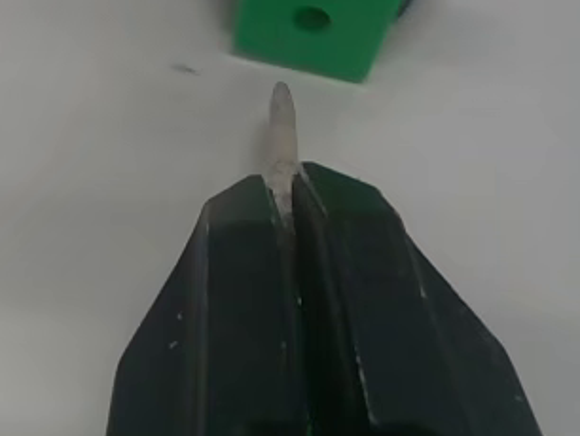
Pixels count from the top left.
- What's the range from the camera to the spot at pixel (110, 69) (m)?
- The depth is 0.148 metres.
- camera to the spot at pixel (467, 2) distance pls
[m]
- I'd say 0.168 metres.
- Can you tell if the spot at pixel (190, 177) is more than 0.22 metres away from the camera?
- no
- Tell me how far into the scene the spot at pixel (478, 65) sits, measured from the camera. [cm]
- About 16.0 centimetres from the camera.
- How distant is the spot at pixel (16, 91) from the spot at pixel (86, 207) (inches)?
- Close to 1.2 inches.
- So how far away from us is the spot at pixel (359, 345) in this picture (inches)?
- About 2.6 inches from the camera.
